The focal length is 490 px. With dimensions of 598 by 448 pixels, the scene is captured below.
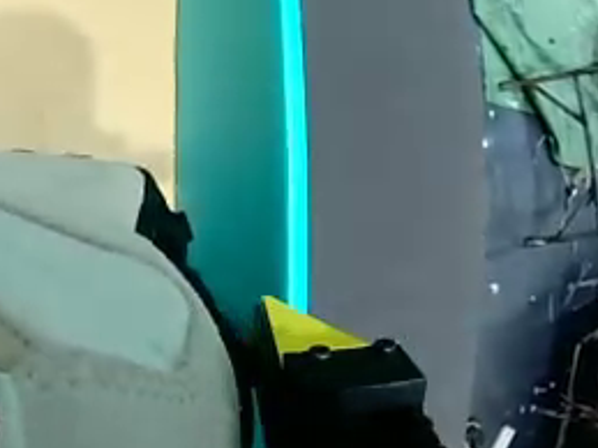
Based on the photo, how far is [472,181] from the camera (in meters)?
0.413

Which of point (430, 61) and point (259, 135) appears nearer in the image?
point (259, 135)

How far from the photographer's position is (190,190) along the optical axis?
9.88 inches

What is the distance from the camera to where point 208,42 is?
0.221 meters

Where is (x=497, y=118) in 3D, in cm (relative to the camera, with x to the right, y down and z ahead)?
(69.7, -33.0, 157.6)

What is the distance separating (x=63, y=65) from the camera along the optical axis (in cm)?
23.9

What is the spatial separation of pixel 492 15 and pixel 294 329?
5.765 ft

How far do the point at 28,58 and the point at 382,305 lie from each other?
29.3cm

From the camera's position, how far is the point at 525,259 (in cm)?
168.2

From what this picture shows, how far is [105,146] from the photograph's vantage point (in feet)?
0.835

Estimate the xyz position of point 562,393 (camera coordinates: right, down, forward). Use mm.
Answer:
(1185, 802, 1875)

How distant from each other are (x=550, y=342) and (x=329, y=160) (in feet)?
6.188

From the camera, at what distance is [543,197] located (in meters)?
1.733

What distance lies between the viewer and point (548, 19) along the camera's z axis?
174.9 centimetres

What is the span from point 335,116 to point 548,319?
5.982ft

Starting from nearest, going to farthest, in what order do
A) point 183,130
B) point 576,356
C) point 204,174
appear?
point 204,174 → point 183,130 → point 576,356

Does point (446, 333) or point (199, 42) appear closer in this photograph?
point (199, 42)

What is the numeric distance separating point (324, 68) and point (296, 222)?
20.0cm

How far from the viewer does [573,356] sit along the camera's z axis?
189.8 centimetres

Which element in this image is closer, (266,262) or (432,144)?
(266,262)

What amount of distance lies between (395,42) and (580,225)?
5.649 feet

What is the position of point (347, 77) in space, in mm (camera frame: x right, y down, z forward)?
(37, -104, 341)

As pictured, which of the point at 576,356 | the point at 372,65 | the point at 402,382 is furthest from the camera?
the point at 576,356
